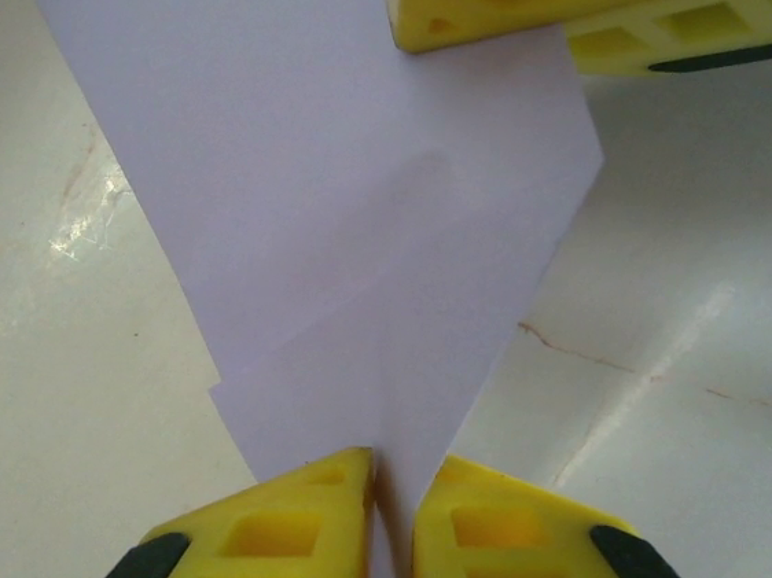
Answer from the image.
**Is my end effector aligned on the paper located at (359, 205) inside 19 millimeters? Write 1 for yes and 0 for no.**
0

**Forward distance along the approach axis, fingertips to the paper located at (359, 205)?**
Approx. 1.3 inches.

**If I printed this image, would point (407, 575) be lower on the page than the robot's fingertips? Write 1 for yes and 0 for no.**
1.

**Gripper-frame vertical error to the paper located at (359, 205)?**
1.5 inches up.

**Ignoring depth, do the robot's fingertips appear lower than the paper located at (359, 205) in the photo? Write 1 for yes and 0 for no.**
1.

